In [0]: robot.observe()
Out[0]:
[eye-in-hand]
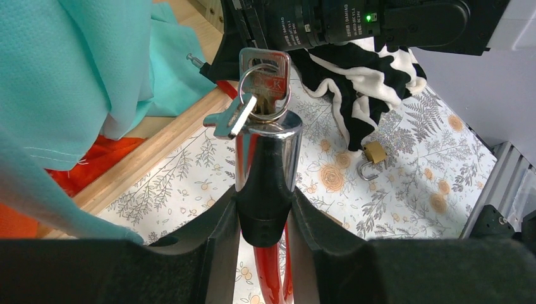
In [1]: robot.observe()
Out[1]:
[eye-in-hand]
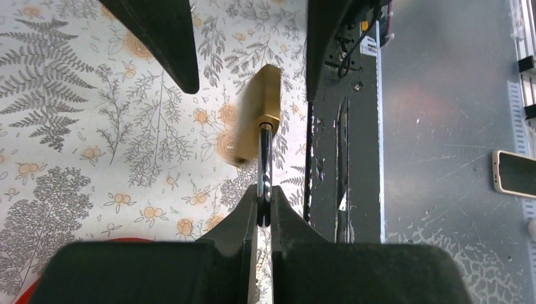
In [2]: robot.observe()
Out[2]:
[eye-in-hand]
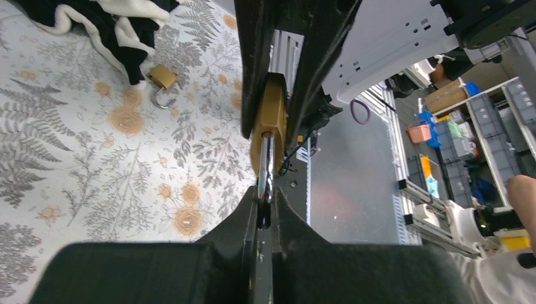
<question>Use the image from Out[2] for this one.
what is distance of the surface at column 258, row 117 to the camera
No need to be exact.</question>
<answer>0.14 meters</answer>
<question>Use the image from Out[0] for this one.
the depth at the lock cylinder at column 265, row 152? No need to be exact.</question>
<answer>0.10 meters</answer>
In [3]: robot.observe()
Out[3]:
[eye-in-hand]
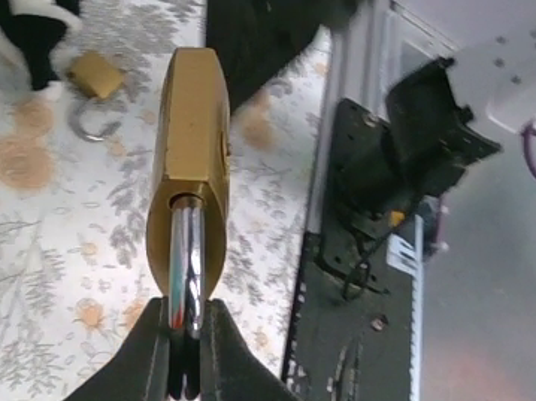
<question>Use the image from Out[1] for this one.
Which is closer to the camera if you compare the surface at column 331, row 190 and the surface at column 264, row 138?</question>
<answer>the surface at column 264, row 138</answer>
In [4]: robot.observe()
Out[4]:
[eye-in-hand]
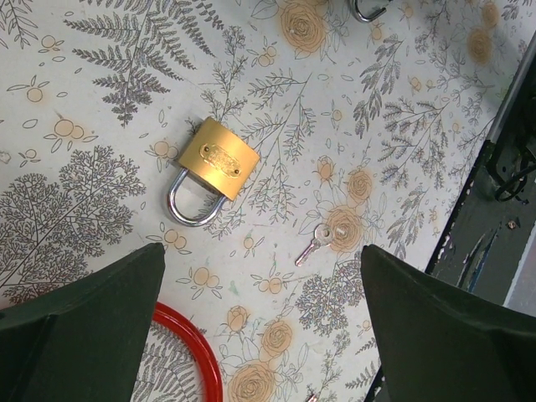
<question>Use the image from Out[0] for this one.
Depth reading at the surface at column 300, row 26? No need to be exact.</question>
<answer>0.25 meters</answer>
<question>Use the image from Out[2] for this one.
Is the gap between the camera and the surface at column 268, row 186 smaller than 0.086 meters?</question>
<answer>no</answer>
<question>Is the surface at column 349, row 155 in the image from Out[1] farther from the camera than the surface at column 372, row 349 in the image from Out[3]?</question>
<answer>no</answer>
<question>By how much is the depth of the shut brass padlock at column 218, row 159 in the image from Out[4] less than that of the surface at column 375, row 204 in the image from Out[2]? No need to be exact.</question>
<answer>0.47 meters</answer>
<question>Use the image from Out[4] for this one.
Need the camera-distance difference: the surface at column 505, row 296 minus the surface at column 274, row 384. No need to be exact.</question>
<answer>0.12 meters</answer>
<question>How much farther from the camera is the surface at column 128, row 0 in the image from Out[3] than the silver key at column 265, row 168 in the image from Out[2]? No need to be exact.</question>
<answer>0.44 meters</answer>
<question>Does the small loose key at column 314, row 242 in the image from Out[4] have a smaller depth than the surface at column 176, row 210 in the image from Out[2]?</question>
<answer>yes</answer>
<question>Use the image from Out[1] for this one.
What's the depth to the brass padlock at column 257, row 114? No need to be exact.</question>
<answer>0.13 meters</answer>
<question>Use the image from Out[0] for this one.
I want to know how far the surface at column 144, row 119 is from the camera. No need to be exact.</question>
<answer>0.36 meters</answer>
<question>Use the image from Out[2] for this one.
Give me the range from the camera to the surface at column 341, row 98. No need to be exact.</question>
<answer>0.46 meters</answer>
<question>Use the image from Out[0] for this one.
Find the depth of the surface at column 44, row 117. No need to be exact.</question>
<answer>0.13 meters</answer>
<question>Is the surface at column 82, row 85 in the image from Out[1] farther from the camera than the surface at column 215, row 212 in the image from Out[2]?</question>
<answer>no</answer>
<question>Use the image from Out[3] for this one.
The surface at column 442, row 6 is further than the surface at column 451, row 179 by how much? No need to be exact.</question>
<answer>0.30 meters</answer>
